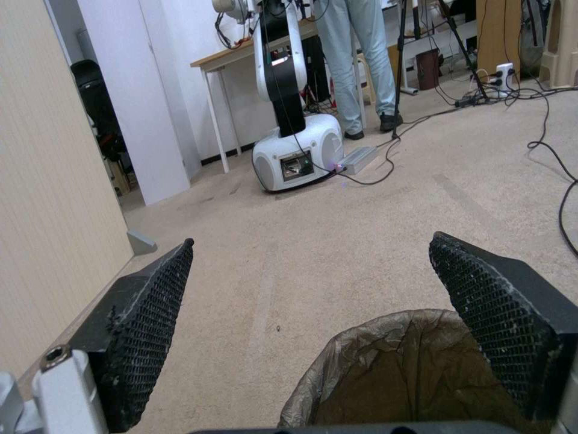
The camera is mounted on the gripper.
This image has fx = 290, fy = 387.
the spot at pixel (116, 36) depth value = 210.2 centimeters.
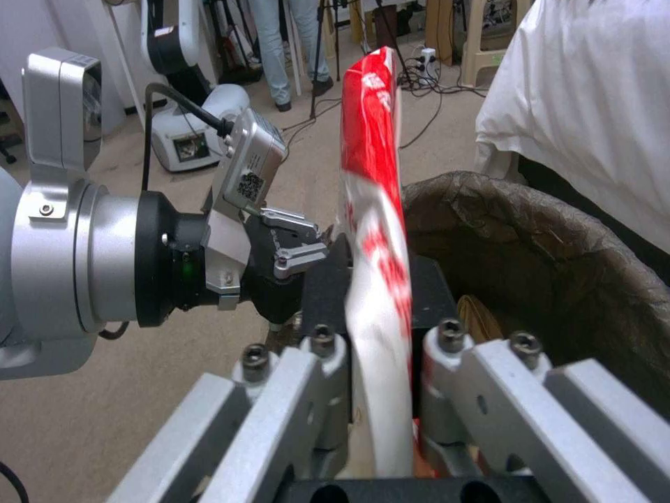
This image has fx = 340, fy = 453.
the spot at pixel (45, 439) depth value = 84.5 centimeters.
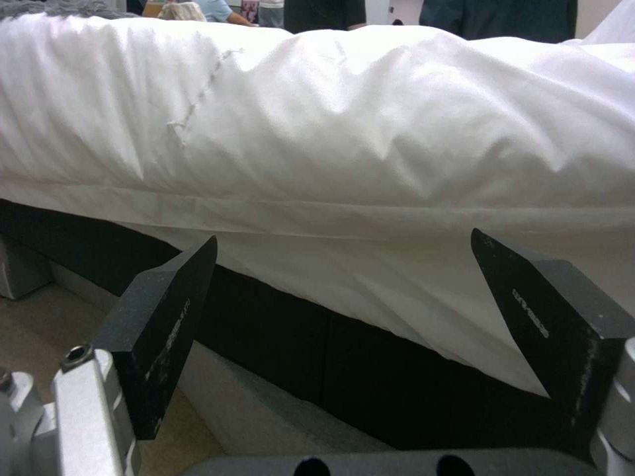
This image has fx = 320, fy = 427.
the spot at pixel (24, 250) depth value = 86.0 centimeters.
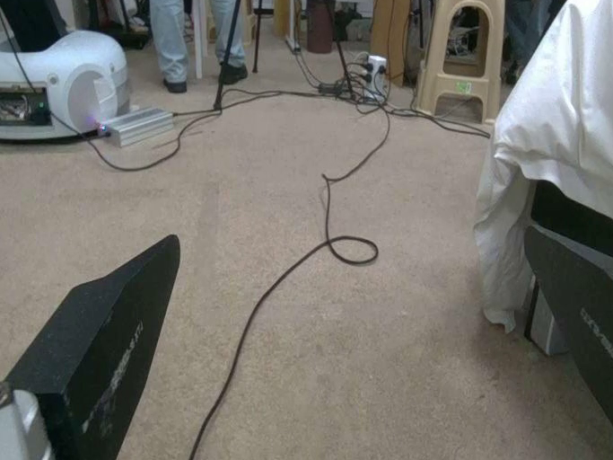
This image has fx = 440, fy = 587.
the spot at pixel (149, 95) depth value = 201.6 centimeters.
